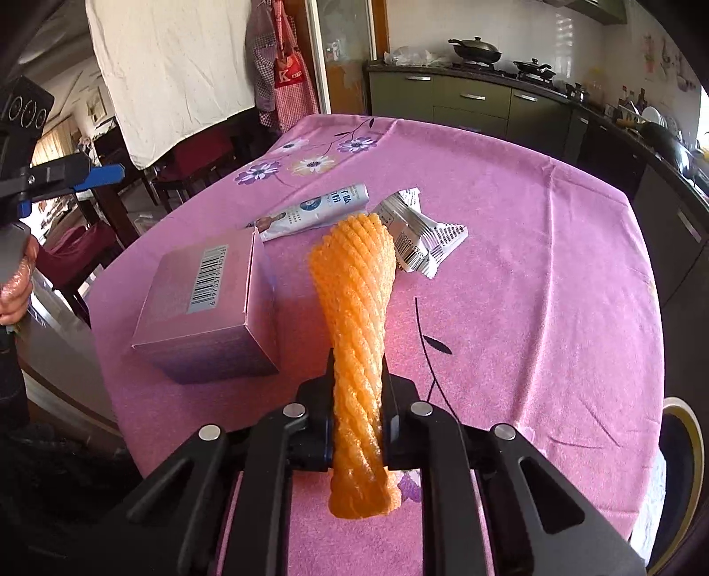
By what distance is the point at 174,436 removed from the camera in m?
0.130

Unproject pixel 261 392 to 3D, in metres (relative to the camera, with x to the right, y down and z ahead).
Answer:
(-0.053, 0.060, 0.150)

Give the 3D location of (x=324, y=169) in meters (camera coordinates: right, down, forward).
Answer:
(-0.035, -0.163, 0.335)

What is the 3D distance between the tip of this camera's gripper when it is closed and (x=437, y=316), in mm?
73

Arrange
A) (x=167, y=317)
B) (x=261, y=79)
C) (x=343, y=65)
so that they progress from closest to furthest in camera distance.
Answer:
(x=167, y=317)
(x=261, y=79)
(x=343, y=65)

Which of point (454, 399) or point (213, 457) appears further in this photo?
point (454, 399)

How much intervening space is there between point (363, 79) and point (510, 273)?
1722 millimetres

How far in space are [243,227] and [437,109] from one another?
161.9cm

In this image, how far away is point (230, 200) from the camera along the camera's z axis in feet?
1.027

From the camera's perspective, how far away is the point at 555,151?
3.772 feet

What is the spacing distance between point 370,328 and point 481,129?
68.89 inches

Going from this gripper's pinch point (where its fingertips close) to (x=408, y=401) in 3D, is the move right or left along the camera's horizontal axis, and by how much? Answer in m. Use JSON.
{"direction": "right", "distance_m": 0.018}

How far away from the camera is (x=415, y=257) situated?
179 millimetres

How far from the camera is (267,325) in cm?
15.4

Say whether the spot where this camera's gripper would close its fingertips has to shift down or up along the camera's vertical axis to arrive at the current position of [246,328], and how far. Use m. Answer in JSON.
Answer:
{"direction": "up", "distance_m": 0.020}

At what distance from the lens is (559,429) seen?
4.30 inches

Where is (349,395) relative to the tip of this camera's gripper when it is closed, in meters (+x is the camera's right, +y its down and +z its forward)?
(-0.001, -0.004, -0.046)

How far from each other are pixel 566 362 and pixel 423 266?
12.3cm

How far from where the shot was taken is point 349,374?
0.088 meters

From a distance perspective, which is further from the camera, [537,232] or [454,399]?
[537,232]

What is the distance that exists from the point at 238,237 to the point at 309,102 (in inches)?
48.66

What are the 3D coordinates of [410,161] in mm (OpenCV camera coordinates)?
(81, -176, 330)

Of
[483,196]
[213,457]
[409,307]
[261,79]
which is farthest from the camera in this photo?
[261,79]

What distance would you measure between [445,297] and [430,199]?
131 millimetres

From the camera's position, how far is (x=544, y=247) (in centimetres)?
20.5

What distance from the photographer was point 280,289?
202 millimetres

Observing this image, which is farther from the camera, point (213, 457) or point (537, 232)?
point (537, 232)
